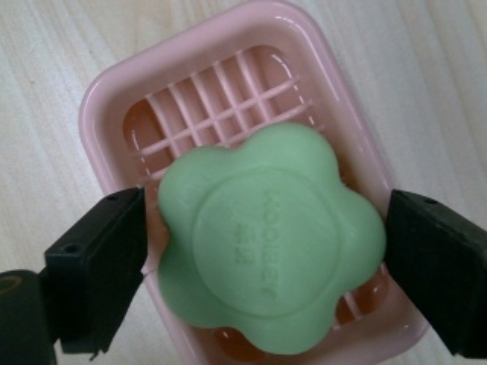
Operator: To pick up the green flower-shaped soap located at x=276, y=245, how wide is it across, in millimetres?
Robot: Measured across, the green flower-shaped soap located at x=276, y=245 comes to 58 millimetres.
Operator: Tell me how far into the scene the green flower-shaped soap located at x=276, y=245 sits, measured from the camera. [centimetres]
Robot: The green flower-shaped soap located at x=276, y=245 has a depth from the camera of 8.4 centimetres.
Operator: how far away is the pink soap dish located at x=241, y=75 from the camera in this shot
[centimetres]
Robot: From where the picture was taken, the pink soap dish located at x=241, y=75 is about 12.0 centimetres away.
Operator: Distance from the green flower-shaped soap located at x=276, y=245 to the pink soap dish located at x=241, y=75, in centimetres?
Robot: Taking depth into account, the pink soap dish located at x=241, y=75 and the green flower-shaped soap located at x=276, y=245 are 6.6 centimetres apart.
